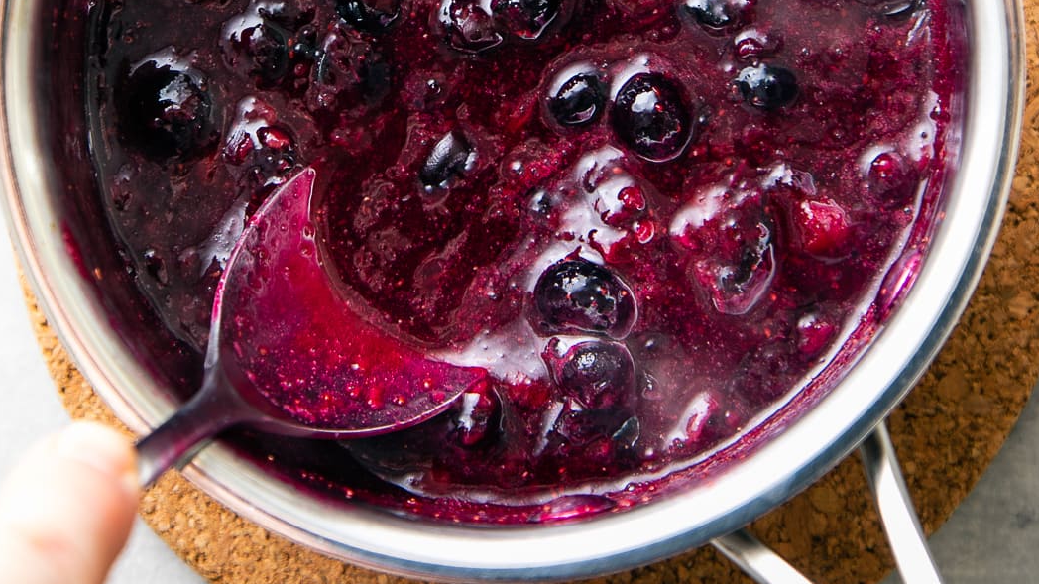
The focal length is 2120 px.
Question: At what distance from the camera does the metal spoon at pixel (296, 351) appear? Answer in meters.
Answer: Approx. 0.333 meters.

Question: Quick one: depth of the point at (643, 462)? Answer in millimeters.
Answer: Approx. 333 millimeters.

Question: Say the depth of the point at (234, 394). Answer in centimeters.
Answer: Approx. 32.8 centimeters.

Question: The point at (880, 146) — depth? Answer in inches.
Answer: Approx. 13.3 inches.

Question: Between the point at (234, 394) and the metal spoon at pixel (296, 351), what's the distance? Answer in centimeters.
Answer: Approx. 1.2 centimeters.

